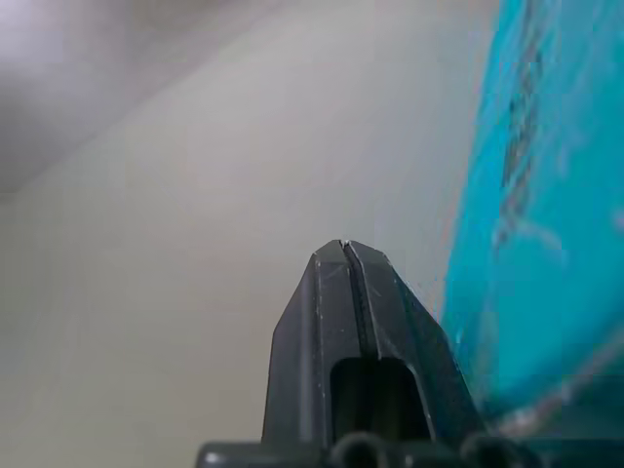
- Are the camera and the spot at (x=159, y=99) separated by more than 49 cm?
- no
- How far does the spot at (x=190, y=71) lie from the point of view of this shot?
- Maybe 21.0 cm.
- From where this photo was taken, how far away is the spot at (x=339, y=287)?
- The depth is 7.1 cm.
